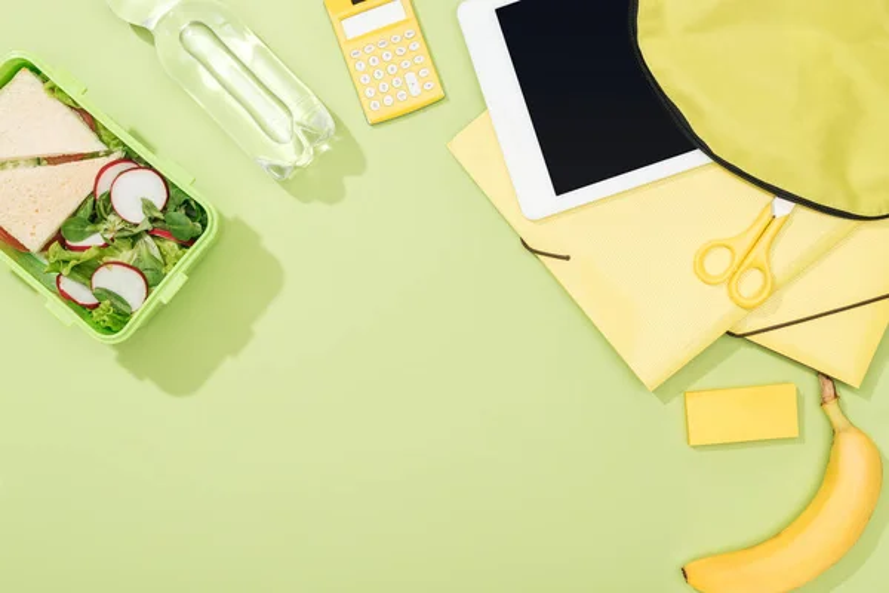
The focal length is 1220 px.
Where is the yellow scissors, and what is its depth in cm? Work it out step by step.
Location: (747, 255)
Edges: (729, 295), (787, 202)
Size in pixels = √((787 - 729)² + (295 - 202)²) = 110 px
Actual size ≈ 7.6 cm
Depth = focal length × actual size / size in pixels = 1220 × 7.6 / 110 = 84.3 cm
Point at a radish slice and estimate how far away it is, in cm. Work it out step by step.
Location: (122, 282)
Edges: (97, 270), (147, 295)
Size in pixels = √((147 - 97)² + (295 - 270)²) = 56 px
Actual size ≈ 3.9 cm
Depth = focal length × actual size / size in pixels = 1220 × 3.9 / 56 = 85.0 cm
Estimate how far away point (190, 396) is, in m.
0.89
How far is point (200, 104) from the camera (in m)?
0.88
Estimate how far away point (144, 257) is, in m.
0.84
